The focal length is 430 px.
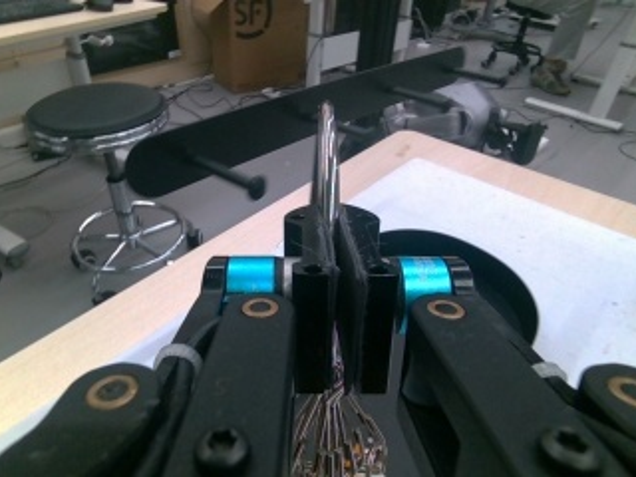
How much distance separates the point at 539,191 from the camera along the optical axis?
552 millimetres

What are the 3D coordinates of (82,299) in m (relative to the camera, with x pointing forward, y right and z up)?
(1.159, -0.657, -0.169)

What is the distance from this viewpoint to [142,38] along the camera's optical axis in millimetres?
2281

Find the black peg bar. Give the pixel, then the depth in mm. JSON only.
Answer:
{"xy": [287, 124], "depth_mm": 200}

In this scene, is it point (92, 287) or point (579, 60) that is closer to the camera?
point (92, 287)

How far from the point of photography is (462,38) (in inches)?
140.82

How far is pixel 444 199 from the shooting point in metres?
0.500

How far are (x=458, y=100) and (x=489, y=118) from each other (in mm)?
161

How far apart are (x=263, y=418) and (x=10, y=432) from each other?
11.57 inches

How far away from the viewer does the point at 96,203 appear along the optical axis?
4.981 feet

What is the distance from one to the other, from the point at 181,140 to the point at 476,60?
344.9 cm

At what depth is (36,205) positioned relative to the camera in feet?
4.865

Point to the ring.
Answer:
[326, 150]

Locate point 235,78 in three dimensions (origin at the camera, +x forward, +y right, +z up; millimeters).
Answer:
(2394, -465, 898)

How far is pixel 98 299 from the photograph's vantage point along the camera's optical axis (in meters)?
1.143

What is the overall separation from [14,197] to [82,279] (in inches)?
23.37

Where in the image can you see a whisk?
(336, 438)

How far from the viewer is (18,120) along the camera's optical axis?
1.963m

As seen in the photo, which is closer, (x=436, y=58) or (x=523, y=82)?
(x=436, y=58)

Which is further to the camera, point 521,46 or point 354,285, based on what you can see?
point 521,46
